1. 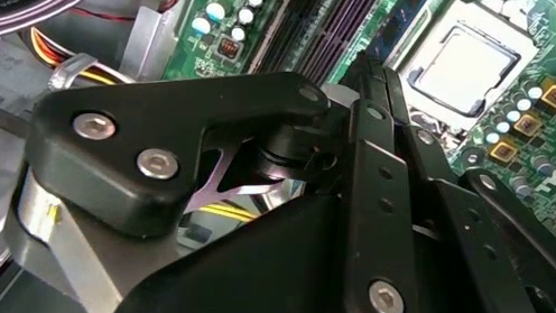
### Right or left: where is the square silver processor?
right

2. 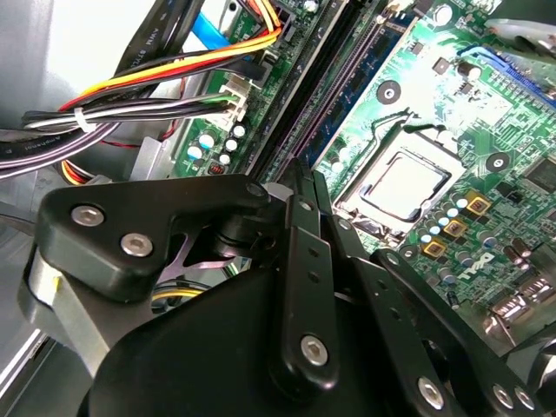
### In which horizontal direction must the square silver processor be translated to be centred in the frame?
left

